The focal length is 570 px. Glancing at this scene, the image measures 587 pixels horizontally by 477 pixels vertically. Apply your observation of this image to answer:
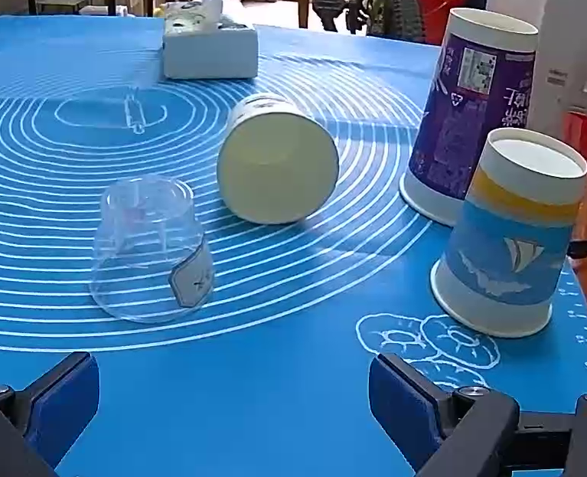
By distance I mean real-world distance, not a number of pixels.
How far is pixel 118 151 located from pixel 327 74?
257mm

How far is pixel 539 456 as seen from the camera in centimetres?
8.7

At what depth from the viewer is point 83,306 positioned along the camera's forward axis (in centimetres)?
25.5

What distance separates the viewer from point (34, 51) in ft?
1.91

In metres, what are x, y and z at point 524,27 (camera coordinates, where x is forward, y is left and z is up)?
(0.305, -0.139, 0.124)

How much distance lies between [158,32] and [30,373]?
539 mm

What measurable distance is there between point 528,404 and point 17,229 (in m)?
0.28

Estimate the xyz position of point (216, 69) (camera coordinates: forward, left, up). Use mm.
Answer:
(516, 71, 158)

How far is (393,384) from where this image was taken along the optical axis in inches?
4.84

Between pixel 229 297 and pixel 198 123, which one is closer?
pixel 229 297

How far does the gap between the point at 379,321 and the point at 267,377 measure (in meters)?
0.06

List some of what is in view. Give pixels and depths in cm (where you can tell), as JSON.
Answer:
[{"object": "tall purple cup", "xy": [471, 118], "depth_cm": 31.3}, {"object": "clear plastic cup", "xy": [149, 256]}, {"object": "tissue box", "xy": [210, 45], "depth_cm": 50.2}, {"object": "white paper cup", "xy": [277, 160], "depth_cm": 30.8}]

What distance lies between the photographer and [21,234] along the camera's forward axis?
11.63 inches

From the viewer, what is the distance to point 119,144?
1.300 feet

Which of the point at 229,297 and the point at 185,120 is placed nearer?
the point at 229,297

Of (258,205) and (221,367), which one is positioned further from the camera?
(258,205)

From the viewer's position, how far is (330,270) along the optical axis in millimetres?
297

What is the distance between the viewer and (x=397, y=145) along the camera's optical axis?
0.43 m
